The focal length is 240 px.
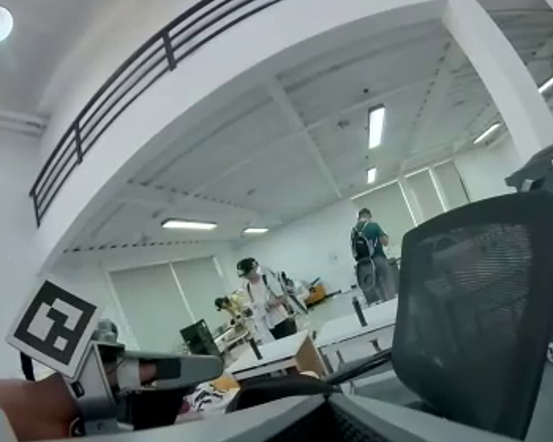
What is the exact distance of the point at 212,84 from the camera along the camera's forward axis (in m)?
1.757

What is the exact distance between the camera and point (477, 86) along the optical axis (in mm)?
2719

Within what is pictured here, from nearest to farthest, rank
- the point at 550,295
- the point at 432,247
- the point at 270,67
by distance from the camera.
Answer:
the point at 550,295 < the point at 432,247 < the point at 270,67

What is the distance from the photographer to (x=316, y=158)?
372.1 cm

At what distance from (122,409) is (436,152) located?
566.4cm

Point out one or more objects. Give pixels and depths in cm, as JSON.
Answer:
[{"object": "chair", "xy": [476, 300], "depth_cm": 27.6}]

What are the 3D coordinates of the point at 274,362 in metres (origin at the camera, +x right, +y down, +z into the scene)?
(-0.049, 0.946, 1.451)

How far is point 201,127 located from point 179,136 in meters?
0.423

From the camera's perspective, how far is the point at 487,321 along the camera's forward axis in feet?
0.785

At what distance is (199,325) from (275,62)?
4405 millimetres

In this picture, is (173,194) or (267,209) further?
(267,209)

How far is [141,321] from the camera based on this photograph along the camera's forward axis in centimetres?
408.4

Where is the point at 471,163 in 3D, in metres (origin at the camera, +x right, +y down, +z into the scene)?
(3.914, -1.430, 4.040)

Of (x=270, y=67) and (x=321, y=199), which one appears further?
(x=321, y=199)

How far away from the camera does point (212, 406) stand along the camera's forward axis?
5.679 ft

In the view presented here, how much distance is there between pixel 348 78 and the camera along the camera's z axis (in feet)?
7.810

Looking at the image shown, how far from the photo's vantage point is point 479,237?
0.963 feet

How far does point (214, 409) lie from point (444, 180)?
17.836ft
